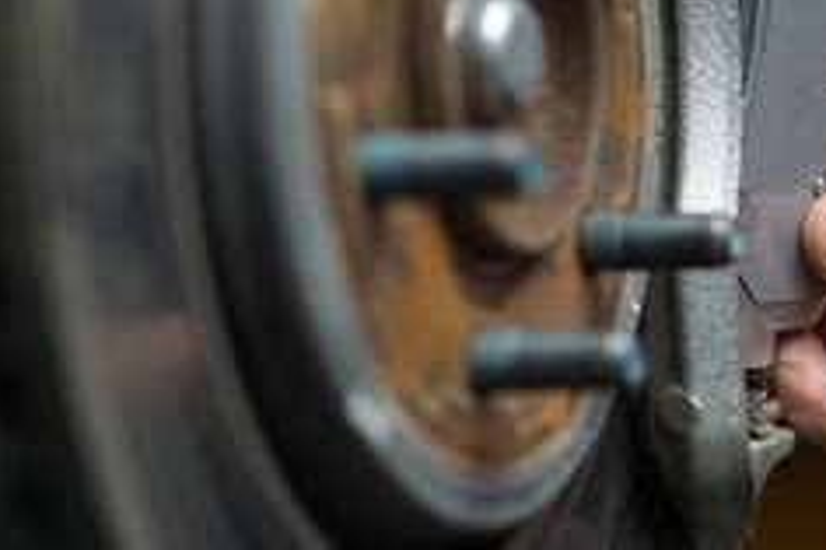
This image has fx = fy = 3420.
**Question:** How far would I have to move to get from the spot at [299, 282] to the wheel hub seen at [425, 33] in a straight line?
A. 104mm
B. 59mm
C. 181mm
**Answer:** B

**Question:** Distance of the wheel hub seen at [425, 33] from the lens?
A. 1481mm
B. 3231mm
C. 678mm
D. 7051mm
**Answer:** C

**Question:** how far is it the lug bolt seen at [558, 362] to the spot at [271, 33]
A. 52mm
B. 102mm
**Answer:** B

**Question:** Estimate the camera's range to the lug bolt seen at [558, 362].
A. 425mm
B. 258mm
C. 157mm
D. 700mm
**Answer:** D

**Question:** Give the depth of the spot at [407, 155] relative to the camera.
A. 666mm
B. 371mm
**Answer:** A

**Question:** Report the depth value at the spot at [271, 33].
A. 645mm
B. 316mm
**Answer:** A

